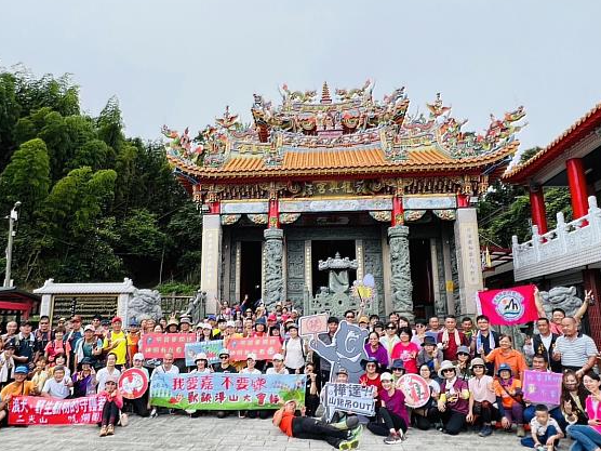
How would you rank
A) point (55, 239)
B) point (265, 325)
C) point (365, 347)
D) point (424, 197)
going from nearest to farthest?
point (365, 347) → point (265, 325) → point (424, 197) → point (55, 239)

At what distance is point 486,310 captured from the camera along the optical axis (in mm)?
8351

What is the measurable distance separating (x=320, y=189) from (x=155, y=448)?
1011 cm

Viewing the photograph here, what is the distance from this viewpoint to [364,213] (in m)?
15.0

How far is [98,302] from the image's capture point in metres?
11.4

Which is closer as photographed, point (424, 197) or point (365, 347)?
point (365, 347)

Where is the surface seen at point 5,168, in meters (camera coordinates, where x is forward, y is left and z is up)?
(19.32, 13.73, 2.68)

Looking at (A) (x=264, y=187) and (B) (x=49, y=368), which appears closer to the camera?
(B) (x=49, y=368)

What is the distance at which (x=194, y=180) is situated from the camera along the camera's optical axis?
13.6 meters

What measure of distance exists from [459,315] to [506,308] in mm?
5446

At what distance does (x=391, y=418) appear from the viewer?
17.9 feet

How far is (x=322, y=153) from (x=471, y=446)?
11.5 m

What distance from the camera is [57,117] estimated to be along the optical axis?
21.2 m

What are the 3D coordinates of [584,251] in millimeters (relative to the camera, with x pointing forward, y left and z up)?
(10333, -6401, -586)

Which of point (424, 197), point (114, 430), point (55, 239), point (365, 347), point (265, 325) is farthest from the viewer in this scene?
point (55, 239)

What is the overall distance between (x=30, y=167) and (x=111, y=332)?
14593 millimetres

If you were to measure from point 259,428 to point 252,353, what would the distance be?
1785mm

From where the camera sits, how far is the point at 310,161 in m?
14.6

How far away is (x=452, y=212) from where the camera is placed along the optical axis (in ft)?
44.6

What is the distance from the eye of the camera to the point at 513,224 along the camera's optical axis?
25.0m

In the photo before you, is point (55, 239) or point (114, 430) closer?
point (114, 430)

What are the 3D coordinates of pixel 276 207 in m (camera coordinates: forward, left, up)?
(13.72, 0.79, 0.58)

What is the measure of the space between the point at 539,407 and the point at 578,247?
21.9 feet
